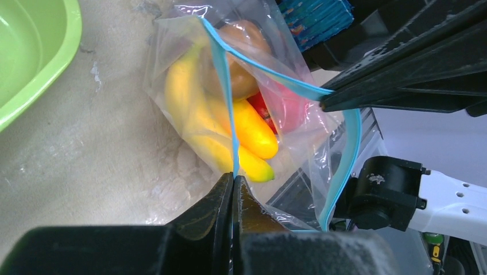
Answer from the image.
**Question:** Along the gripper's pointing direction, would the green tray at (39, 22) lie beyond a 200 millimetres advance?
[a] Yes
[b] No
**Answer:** b

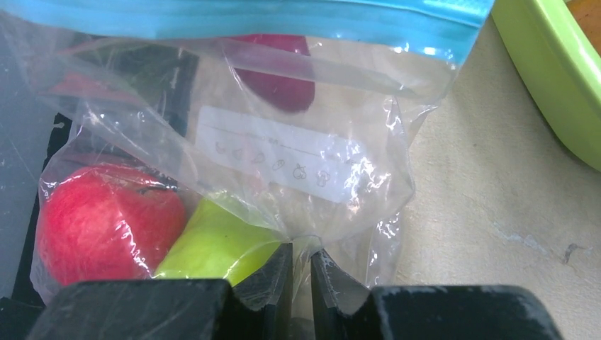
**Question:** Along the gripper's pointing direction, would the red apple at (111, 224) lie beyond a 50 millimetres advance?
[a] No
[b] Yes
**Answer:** a

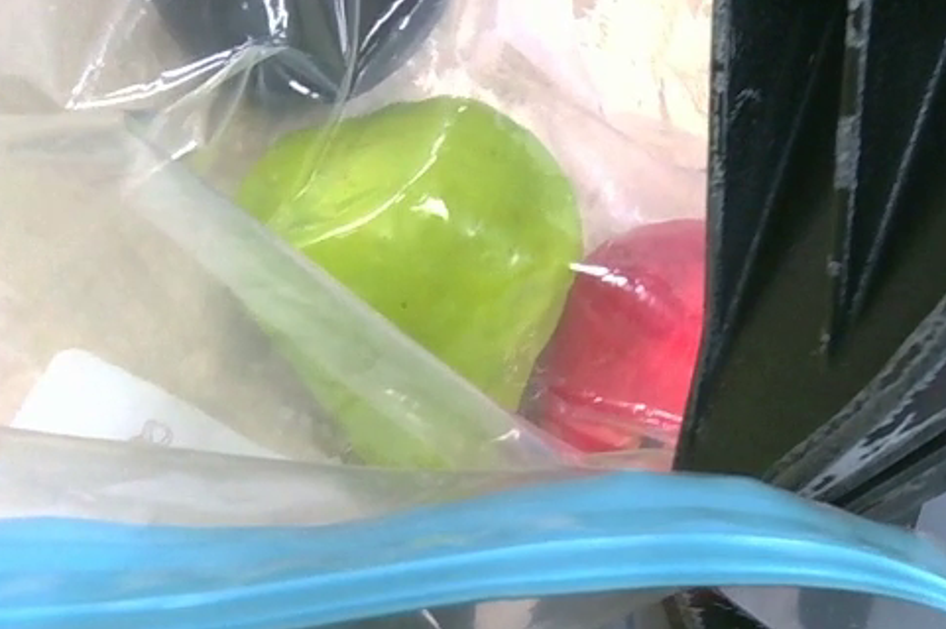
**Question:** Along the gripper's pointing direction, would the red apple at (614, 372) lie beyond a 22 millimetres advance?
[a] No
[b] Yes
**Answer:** b

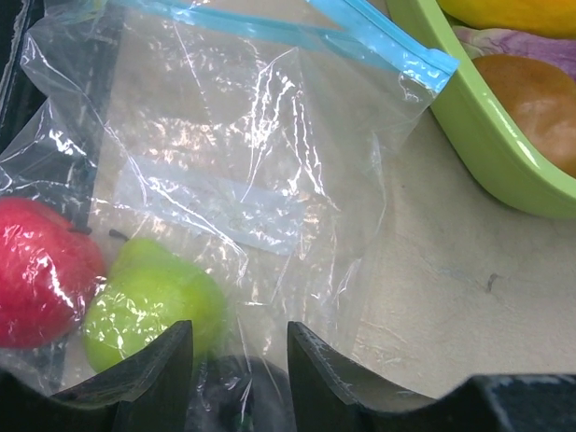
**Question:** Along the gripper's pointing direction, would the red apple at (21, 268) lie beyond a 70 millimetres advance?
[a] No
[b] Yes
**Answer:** a

